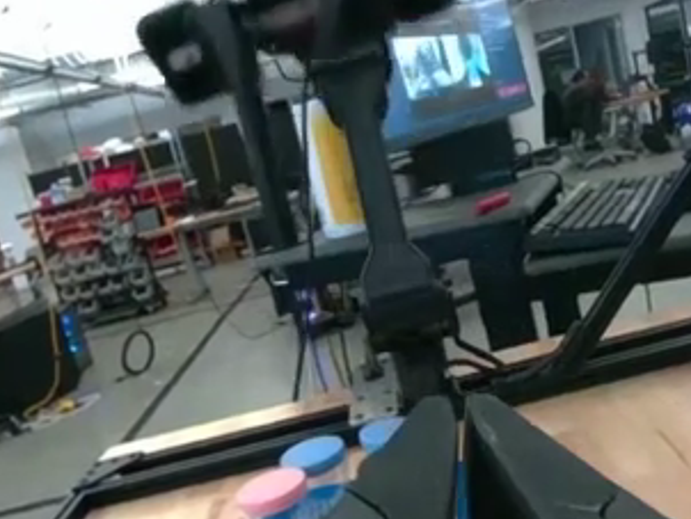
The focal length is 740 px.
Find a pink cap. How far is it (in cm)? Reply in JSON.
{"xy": [275, 490], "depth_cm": 45.5}
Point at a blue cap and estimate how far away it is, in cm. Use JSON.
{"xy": [316, 456], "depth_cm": 48.8}
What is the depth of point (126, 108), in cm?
523.0
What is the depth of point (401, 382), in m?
0.747
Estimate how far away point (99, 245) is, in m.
5.379
